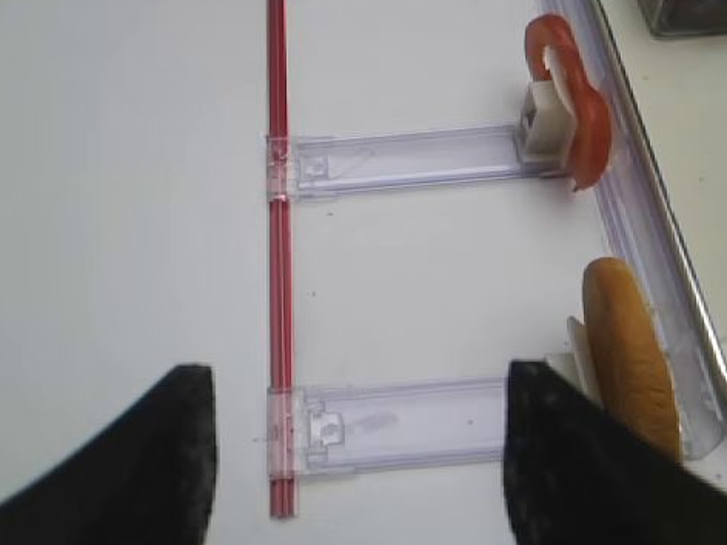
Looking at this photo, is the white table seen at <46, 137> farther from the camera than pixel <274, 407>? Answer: Yes
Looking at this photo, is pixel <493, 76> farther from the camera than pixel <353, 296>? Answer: Yes
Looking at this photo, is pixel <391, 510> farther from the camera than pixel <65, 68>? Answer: No
